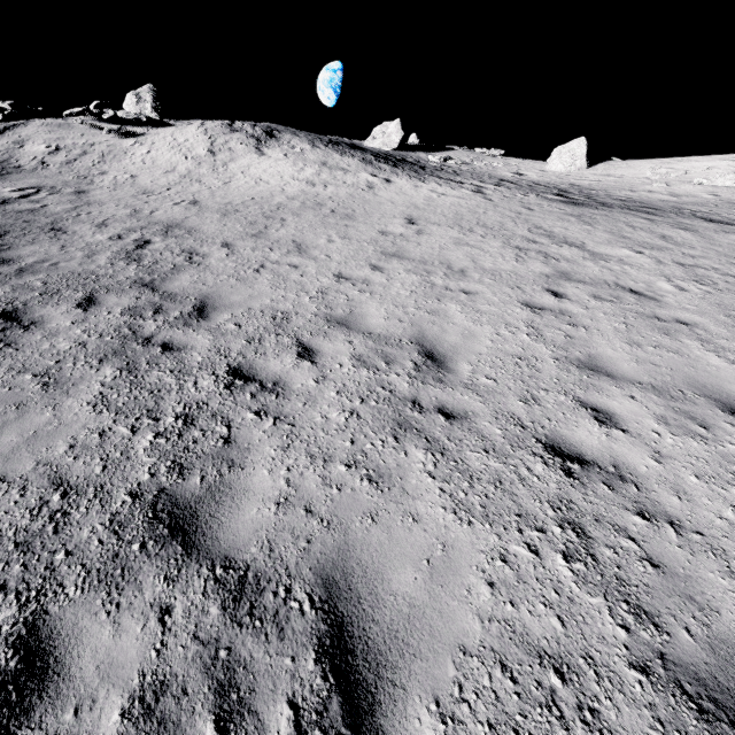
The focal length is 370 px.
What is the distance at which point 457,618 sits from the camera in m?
2.67

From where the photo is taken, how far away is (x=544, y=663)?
2.48 metres

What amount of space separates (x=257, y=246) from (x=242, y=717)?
963 centimetres

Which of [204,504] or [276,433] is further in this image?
[276,433]

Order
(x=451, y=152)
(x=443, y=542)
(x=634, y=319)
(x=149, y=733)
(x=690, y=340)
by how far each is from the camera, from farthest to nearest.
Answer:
(x=451, y=152) > (x=634, y=319) > (x=690, y=340) > (x=443, y=542) > (x=149, y=733)

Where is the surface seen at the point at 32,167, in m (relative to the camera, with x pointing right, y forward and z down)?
(-14.66, 16.09, -8.78)

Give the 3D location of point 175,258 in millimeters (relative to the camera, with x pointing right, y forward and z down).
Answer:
(-4564, 8719, -2575)

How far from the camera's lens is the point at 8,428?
382cm

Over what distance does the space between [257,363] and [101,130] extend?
24905 millimetres

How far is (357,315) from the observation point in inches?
268

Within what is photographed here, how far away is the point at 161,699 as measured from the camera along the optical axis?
7.17 feet

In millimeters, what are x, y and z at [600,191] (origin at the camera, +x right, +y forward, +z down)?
(13952, 22047, -10576)

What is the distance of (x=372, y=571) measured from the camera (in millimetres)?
2912

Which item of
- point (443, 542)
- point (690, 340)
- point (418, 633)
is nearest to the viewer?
point (418, 633)

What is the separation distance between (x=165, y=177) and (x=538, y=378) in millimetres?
18987

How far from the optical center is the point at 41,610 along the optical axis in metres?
2.50

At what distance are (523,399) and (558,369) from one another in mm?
1118

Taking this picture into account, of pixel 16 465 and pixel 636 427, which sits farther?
pixel 636 427

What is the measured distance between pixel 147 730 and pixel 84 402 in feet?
11.2

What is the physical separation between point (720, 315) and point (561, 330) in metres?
3.71

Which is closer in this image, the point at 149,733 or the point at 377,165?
the point at 149,733

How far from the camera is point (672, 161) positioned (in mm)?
26578

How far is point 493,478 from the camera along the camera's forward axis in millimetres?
3797
